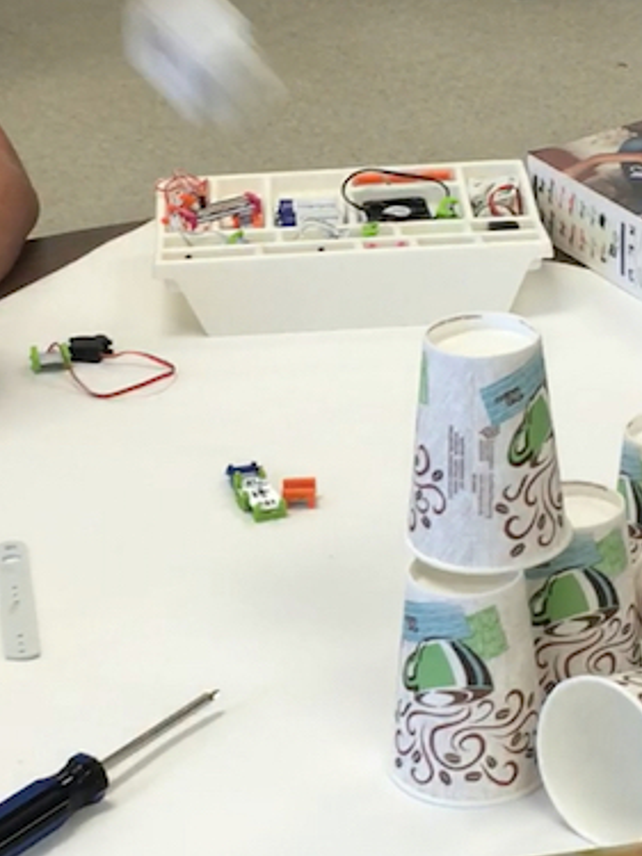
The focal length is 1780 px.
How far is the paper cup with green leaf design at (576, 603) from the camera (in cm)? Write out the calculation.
Edge pixels: (568, 482), (591, 674)
True size ≈ 9.6 cm
Apparent size = √((591 - 568)² + (674 - 482)²) = 193 px
Distance from the camera = focal length × true size / apparent size = 1780 × 9.6 / 193 = 88.5 cm
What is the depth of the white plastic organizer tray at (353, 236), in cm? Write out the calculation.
Edge pixels: (154, 259), (550, 236)
True size ≈ 30.9 cm
Apparent size = √((550 - 154)² + (259 - 236)²) = 397 px
Distance from the camera = focal length × true size / apparent size = 1780 × 30.9 / 397 = 138.5 cm
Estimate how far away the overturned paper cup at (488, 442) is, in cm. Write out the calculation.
Edge pixels: (488, 313), (486, 574)
True size ≈ 12.3 cm
Apparent size = √((488 - 486)² + (574 - 313)²) = 261 px
Distance from the camera = focal length × true size / apparent size = 1780 × 12.3 / 261 = 83.9 cm
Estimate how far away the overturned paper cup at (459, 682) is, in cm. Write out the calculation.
Edge pixels: (474, 575), (462, 806)
True size ≈ 11.2 cm
Apparent size = √((474 - 462)² + (806 - 575)²) = 231 px
Distance from the camera = focal length × true size / apparent size = 1780 × 11.2 / 231 = 86.3 cm
